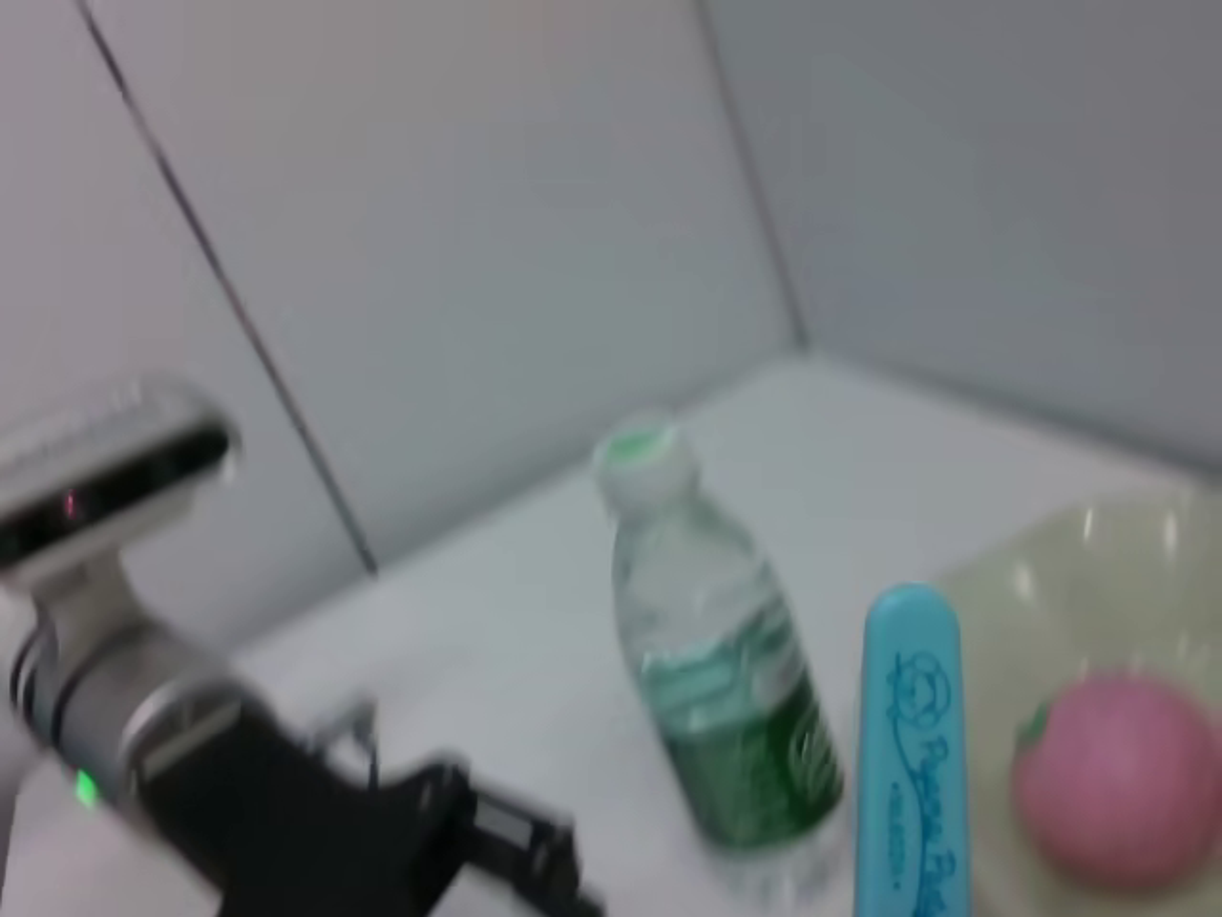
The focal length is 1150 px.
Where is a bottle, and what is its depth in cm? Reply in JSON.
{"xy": [726, 707], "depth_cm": 38.6}
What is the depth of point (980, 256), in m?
0.646
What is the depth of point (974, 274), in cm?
65.7
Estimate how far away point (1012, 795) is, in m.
0.387
